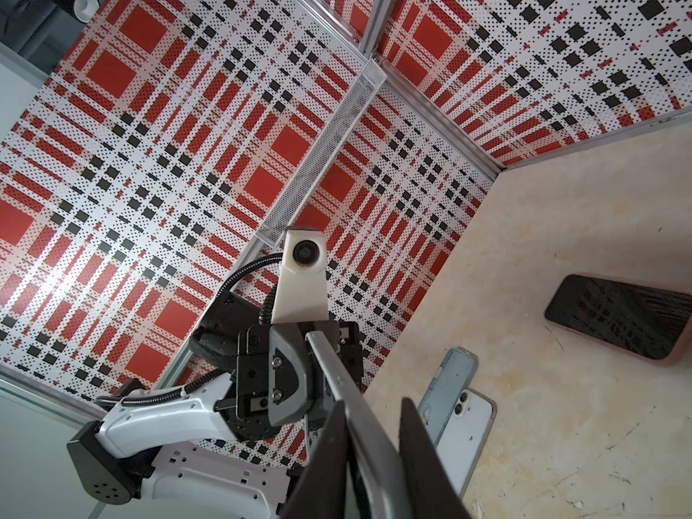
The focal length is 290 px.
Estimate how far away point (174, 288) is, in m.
0.68
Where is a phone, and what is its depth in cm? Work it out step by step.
Position in the image: (639, 319)
Opposite edges: (611, 347), (635, 284)
Size in pixels = sqrt((635 - 611)^2 + (347 - 284)^2) = 67 px
Actual size ≈ 7.4 cm
Depth = focal length * actual size / size in pixels = 290 * 7.4 / 67 = 32.0 cm
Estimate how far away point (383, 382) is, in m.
0.69
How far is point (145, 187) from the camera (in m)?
0.66
